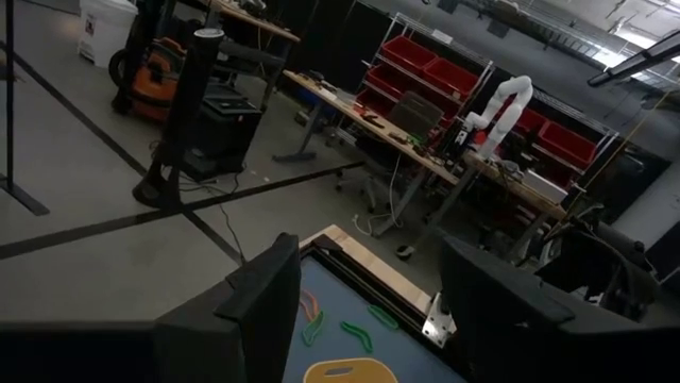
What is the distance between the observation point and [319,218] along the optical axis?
2.728 meters

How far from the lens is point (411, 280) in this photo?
8.342ft

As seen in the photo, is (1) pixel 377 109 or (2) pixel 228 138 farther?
(1) pixel 377 109

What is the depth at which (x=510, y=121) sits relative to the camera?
7.530ft

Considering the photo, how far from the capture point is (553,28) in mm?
3807

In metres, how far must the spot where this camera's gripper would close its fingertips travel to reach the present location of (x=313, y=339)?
0.517

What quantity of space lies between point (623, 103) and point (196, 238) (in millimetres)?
4976

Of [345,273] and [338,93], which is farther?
[338,93]

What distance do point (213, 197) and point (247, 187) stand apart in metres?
0.349

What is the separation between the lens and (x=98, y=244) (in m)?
1.557

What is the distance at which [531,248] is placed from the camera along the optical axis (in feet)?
9.341

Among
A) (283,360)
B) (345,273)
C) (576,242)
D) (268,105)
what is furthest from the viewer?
(268,105)

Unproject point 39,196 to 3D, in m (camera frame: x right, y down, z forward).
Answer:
(-1.453, 0.009, 1.633)

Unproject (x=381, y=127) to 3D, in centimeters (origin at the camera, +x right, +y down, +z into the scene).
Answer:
(34.1, -57.6, 294.9)

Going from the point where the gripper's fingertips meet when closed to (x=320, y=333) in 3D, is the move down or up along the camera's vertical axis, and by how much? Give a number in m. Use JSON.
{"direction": "down", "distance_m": 0.221}

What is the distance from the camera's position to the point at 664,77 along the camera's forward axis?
3752mm

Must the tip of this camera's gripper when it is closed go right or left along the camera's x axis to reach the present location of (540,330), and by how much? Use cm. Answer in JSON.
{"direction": "right", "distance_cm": 2.5}

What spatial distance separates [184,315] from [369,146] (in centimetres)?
334.4

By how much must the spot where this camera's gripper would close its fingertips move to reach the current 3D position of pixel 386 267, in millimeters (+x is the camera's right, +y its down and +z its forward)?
(101, 165, 757)

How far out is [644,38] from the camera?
135.23 inches

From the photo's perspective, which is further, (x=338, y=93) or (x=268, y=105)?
(x=268, y=105)

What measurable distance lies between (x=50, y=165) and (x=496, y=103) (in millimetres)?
2724

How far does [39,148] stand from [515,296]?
2542 mm

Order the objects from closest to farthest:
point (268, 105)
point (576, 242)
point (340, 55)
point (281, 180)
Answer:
point (576, 242), point (281, 180), point (340, 55), point (268, 105)

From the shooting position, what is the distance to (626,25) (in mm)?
3481

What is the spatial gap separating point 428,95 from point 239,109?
2.097 meters

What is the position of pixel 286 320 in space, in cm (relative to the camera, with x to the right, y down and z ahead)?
(-1.4, 3.2, 8.7)
